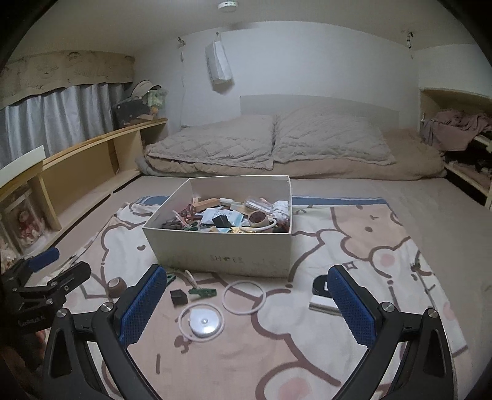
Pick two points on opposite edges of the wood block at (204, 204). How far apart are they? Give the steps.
Actual span ≈ 7.0 cm
Edges: (195, 208), (219, 200)
Span in the image = √((219 - 195)² + (208 - 200)²) = 25 px
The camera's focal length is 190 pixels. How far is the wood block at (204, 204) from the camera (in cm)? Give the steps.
Depth = focal length · actual span / span in the image = 190 · 7.0 / 25 = 53.2 cm
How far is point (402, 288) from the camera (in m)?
0.26
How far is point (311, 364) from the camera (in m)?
0.19
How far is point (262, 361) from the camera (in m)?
0.21
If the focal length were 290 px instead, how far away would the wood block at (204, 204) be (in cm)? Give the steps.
Depth = focal length · actual span / span in the image = 290 · 7.0 / 25 = 81.2 cm
